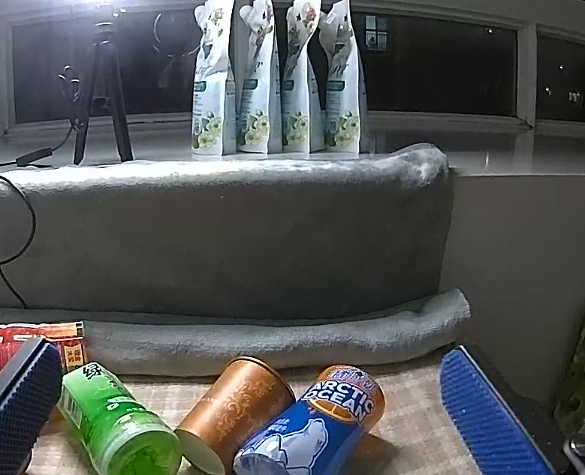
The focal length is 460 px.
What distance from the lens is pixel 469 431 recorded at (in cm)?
9.6

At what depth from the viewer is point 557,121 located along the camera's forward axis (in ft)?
4.311

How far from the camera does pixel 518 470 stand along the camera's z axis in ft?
0.244

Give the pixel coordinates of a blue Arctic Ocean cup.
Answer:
(309, 450)

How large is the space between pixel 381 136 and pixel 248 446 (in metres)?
1.057

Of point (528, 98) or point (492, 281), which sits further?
point (528, 98)

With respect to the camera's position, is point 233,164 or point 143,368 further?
point 233,164

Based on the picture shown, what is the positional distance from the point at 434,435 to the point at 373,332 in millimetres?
128

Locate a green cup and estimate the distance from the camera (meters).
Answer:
[119,433], 0.277 meters

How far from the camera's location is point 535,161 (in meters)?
1.328

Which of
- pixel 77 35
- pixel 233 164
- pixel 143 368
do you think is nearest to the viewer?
pixel 143 368

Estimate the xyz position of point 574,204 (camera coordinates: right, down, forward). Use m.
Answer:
(0.373, -0.038, 0.526)

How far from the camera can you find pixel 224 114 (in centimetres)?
59.1

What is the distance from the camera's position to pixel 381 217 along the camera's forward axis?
484 millimetres

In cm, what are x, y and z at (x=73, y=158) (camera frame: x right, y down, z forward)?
(-27.6, -9.9, 53.4)

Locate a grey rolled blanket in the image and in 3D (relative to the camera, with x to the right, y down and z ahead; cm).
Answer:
(140,330), at (-15.2, 9.5, 44.4)

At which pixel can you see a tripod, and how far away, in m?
[105,76], 0.485 m

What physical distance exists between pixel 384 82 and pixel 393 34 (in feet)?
0.464

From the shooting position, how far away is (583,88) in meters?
1.313

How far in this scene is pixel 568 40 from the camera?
1.250 metres

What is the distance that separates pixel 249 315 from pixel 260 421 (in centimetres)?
17.8
